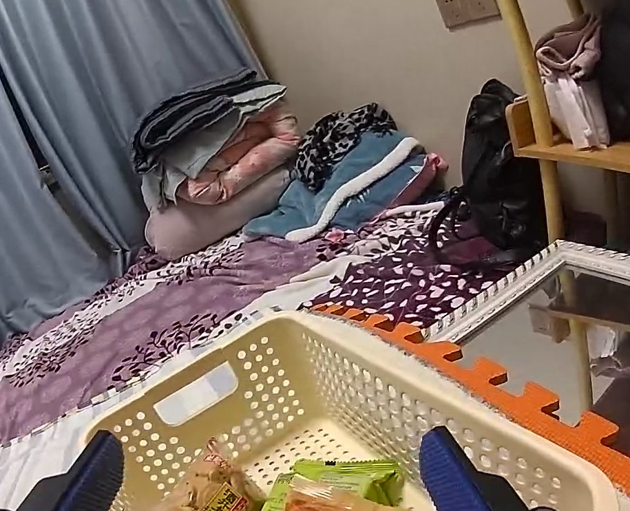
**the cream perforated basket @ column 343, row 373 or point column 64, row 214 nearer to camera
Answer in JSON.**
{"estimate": "cream perforated basket @ column 343, row 373"}

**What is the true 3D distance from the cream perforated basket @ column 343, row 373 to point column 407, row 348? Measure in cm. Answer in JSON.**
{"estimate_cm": 15.2}

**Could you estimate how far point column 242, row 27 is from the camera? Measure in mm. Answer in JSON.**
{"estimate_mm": 1724}

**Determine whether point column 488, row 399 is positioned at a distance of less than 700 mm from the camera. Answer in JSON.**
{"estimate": true}

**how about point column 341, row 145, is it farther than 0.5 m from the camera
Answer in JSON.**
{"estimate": true}

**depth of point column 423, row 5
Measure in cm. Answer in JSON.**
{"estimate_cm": 90.9}

